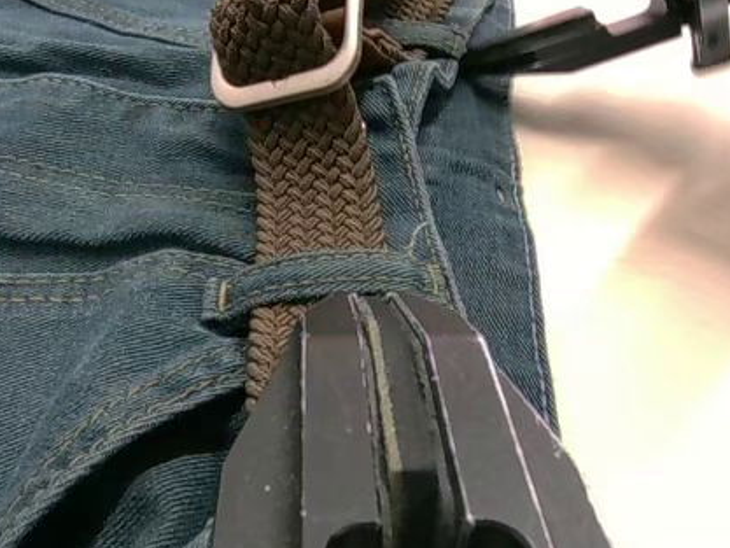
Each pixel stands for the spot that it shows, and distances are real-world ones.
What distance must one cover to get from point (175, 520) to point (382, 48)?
0.15 meters

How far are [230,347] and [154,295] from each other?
0.04m

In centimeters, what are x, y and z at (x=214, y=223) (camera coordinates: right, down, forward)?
(-4.2, -1.4, 18.9)

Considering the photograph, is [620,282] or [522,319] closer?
[522,319]

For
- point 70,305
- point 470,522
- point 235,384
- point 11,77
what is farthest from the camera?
point 11,77

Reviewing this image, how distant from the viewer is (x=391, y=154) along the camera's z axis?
195 millimetres

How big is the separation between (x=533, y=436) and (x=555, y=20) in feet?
0.72

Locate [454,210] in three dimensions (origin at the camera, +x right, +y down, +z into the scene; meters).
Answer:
(0.027, -0.019, 0.212)

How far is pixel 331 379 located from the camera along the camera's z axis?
6.8 cm

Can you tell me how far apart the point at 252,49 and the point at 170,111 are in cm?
5.6

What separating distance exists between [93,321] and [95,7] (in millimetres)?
178

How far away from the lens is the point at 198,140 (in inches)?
8.38

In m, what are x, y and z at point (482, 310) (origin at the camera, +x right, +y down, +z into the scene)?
(0.031, 0.010, 0.184)

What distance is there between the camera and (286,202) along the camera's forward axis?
0.17 metres

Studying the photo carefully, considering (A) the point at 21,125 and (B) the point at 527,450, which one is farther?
(A) the point at 21,125

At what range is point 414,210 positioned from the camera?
7.20 inches

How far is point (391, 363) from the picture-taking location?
0.07 meters

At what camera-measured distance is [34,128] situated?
0.21 meters

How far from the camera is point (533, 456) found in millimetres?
63

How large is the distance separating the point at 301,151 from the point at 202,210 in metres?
0.04

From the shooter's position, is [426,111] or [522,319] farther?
[426,111]

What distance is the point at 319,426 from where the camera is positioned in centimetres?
6.3

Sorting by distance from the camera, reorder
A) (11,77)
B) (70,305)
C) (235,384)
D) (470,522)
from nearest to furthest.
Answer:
(470,522) → (235,384) → (70,305) → (11,77)
